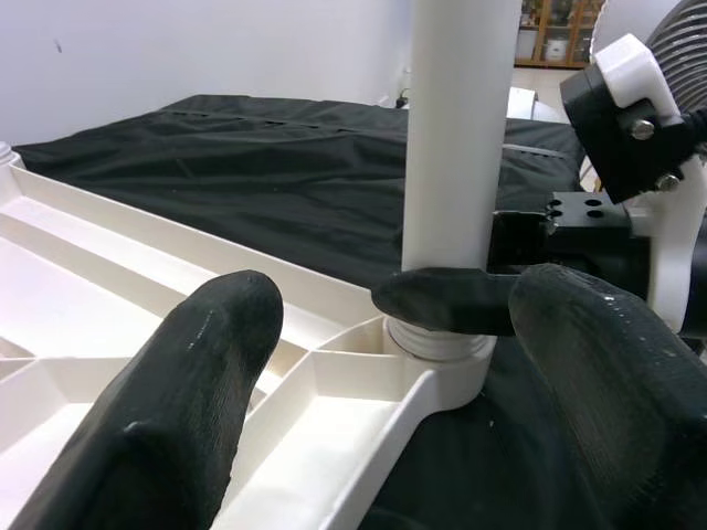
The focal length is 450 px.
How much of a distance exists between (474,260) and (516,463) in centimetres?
8.6

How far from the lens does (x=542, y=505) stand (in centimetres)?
16.7

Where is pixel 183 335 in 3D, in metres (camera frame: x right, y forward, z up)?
(-0.027, 0.068, -0.011)

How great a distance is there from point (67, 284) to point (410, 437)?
0.794 ft

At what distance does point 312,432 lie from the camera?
0.627ft

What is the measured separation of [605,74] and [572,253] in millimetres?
65

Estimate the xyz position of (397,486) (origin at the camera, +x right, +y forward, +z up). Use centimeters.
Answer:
(1.5, 18.0, -8.9)

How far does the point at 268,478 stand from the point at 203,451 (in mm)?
125

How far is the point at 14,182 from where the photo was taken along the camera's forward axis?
1.320 ft

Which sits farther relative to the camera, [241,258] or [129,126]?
[129,126]

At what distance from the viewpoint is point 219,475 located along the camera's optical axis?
68 mm

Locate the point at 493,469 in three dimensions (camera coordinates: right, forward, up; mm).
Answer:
(55, 181, -83)

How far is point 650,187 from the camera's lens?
0.14 meters

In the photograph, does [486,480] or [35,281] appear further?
[35,281]

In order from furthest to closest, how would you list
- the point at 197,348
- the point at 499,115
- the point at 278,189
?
the point at 278,189
the point at 499,115
the point at 197,348

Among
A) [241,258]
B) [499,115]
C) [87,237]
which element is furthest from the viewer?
[87,237]

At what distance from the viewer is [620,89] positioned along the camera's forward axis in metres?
0.13

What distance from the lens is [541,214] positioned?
0.622 ft

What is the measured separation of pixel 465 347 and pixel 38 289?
0.884 ft

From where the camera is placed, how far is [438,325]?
0.593 ft

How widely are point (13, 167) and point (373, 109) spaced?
47.2cm

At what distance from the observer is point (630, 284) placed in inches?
6.35
